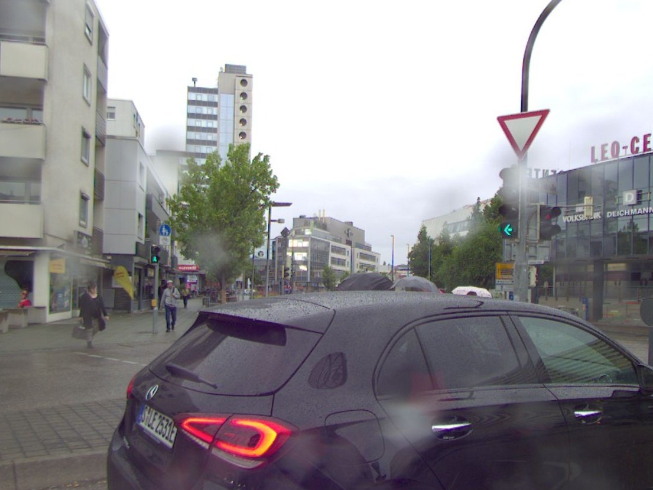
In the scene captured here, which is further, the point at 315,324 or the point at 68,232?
the point at 68,232

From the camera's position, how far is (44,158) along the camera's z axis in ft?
69.3

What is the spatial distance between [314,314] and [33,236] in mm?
21357

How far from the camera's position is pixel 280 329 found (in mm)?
2293

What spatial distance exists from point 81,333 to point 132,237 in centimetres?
1772

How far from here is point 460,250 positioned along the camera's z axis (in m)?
70.0

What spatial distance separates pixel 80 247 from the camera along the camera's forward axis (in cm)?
2647

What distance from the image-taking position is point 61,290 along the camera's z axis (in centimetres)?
2339

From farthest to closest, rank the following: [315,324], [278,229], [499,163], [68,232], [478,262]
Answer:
[478,262] → [278,229] → [68,232] → [499,163] → [315,324]

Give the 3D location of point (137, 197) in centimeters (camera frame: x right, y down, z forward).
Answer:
(-1067, -256, 3264)

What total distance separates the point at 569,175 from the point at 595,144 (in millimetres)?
568

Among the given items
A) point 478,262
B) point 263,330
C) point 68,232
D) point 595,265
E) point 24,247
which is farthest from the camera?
point 478,262

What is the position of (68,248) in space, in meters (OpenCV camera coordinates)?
(-10.30, 0.15, 22.91)

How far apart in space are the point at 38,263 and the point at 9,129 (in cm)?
463

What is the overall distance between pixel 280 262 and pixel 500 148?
784 inches

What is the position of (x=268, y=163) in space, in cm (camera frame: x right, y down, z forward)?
(-316, -419, 3169)

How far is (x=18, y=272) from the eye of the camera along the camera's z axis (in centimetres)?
2068

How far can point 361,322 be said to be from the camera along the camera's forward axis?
2560mm

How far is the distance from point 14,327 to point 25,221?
439 cm

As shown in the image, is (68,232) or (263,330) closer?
(263,330)

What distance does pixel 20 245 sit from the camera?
2075 centimetres

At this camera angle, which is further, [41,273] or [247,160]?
[247,160]

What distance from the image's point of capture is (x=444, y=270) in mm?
69652
